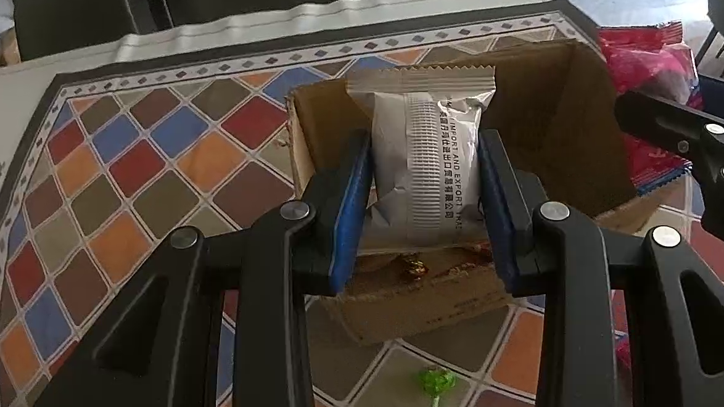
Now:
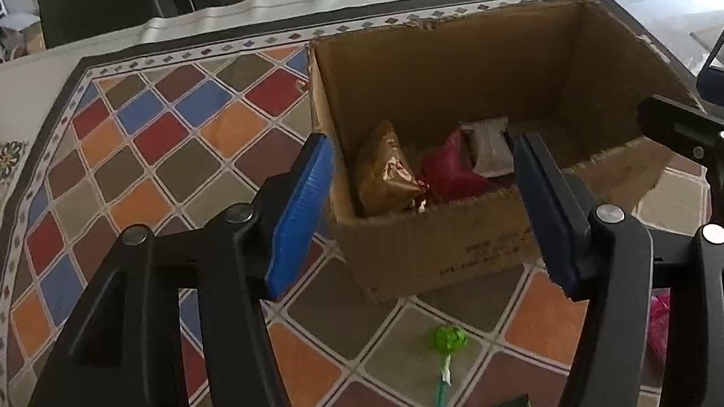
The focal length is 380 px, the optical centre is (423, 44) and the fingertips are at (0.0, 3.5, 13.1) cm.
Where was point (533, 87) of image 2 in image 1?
[518, 126]
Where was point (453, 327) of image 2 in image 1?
[440, 369]
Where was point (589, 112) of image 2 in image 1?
[576, 155]
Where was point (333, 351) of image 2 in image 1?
[323, 392]
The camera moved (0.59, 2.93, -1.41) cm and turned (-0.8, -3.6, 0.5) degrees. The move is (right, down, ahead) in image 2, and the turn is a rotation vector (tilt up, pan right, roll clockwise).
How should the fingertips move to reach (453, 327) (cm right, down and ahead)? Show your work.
Same point in image 1: (440, 369)
Lens distortion: too large to triangulate
Estimated depth ≈ 20.7 cm
Right of the camera ≈ 2.0 cm
Down from the camera ≈ 19.4 cm
Offset = (right, down, depth) - fingertips = (2.0, 19.4, 20.7) - (0.0, 3.5, 13.1) = (2.0, 15.9, 7.6) cm
Between the fingers? no
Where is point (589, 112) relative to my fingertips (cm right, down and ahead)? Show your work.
Same point in image 1: (576, 155)
Lens distortion: too large to triangulate
Estimated depth ≈ 32.6 cm
Right of the camera ≈ 15.4 cm
Down from the camera ≈ 6.4 cm
Offset = (right, down, depth) - fingertips = (15.4, 6.4, 32.6) - (0.0, 3.5, 13.1) = (15.4, 2.9, 19.5) cm
Between the fingers? no
